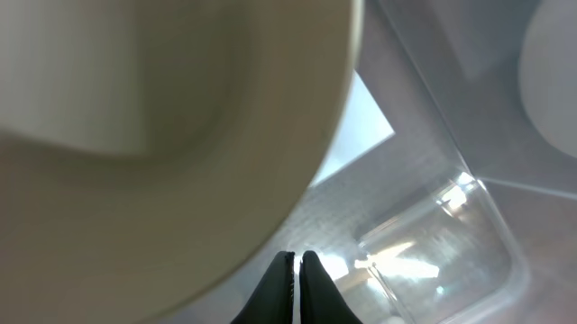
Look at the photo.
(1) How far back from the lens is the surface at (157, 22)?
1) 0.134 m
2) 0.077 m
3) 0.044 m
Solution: 1
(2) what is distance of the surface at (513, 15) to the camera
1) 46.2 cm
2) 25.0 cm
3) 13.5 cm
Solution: 3
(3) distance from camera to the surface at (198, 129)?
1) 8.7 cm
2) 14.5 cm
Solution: 2
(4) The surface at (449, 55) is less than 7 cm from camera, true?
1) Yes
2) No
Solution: 2
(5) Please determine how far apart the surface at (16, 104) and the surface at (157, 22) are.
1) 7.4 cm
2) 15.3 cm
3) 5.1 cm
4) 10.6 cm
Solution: 1
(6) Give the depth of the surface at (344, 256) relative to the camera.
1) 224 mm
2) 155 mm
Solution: 2
